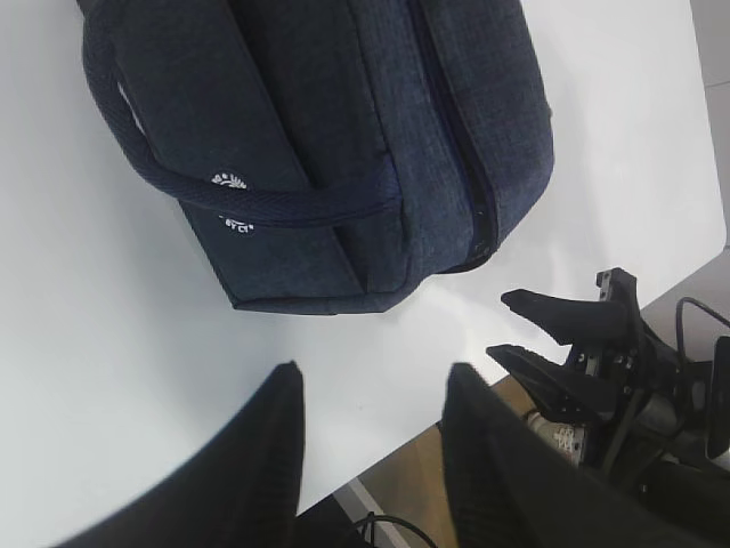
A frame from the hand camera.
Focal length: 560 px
What's the camera depth reading for the spot at pixel <525, 251>? Tell me briefly.

Roughly 531 mm from the viewpoint.

Which one is less deep in the scene, the spot at pixel <343, 507> or the spot at pixel <318, 304>? Answer in a sentence.

The spot at pixel <318, 304> is closest.

Which is nearer in depth, the spot at pixel <686, 186> or the spot at pixel <421, 480>? Answer in a sentence.

The spot at pixel <686, 186> is closer.

Farther one, the spot at pixel <70, 460> or the spot at pixel <566, 53>? Answer in a sentence.

The spot at pixel <566, 53> is more distant.

Find the distance between the spot at pixel <566, 53> and the spot at pixel <343, 507>. Tell me briefly.

Best guess: 686 mm.

Between the spot at pixel <70, 460> and the spot at pixel <525, 251>, what's the distance? Tell me briefly.

Around 400 mm, point to point.

